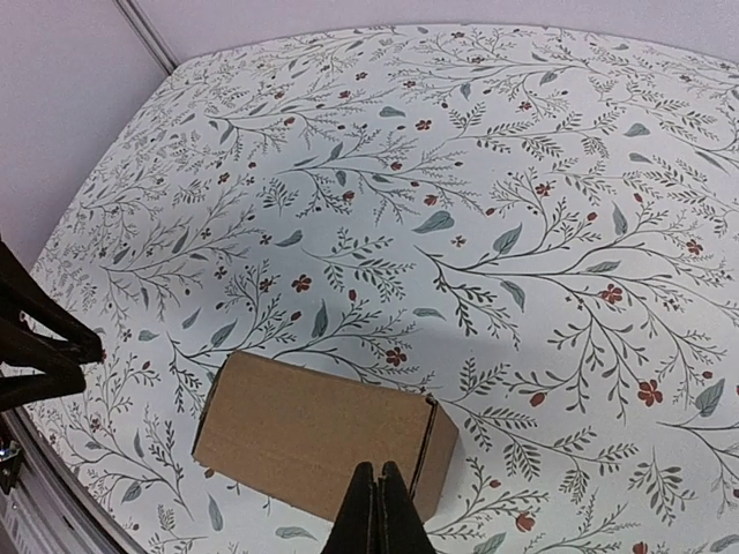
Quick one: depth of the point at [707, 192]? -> ~25.4 cm
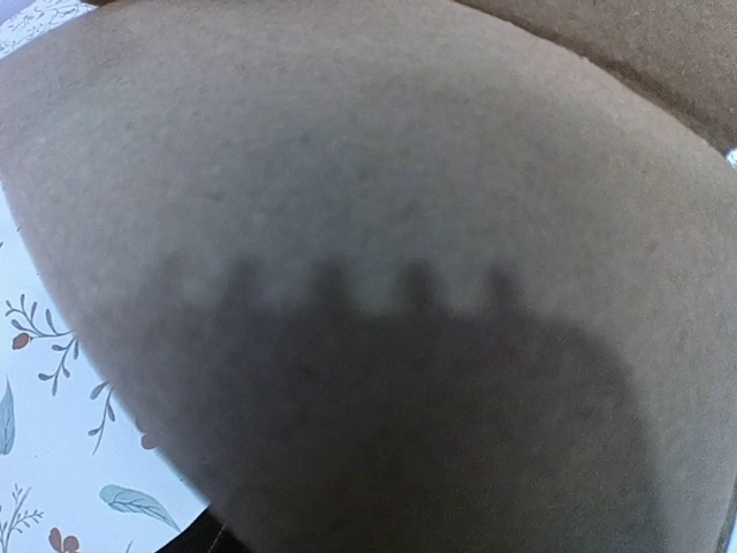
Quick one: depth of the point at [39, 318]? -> ~12.1 cm
